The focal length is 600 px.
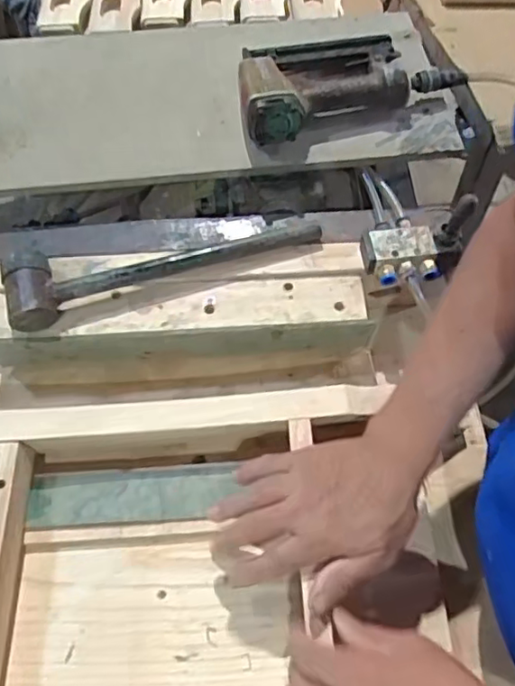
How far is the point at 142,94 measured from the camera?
0.72 meters

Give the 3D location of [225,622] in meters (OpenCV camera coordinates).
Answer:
(-0.027, 0.242, 0.547)

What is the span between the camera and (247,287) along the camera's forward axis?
64.7 cm

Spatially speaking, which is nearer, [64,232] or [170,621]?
[170,621]

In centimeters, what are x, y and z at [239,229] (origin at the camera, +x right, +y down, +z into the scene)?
(-2.0, -13.0, 67.6)

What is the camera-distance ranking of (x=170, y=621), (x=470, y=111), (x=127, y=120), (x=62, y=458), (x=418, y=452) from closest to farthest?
(x=418, y=452)
(x=170, y=621)
(x=62, y=458)
(x=127, y=120)
(x=470, y=111)

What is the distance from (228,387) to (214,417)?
9.8cm

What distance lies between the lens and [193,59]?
734 mm

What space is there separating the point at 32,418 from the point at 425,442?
0.36 meters

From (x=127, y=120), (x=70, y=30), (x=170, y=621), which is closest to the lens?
(x=170, y=621)

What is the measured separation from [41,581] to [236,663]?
189 mm

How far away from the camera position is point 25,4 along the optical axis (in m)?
1.07

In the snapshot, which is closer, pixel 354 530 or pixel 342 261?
pixel 354 530

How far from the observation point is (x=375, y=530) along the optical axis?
48.7cm

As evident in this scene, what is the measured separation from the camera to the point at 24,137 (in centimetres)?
68.2

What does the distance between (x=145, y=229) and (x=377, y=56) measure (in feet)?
1.17

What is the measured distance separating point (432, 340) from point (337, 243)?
0.22 meters

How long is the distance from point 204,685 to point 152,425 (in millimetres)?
220

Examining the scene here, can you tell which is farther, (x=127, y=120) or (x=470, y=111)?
(x=470, y=111)

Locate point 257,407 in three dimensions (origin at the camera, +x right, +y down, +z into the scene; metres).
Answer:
(0.001, 0.061, 0.582)

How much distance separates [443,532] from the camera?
58.8 cm

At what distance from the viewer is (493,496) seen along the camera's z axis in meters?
0.46

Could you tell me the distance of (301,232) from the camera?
0.65 meters
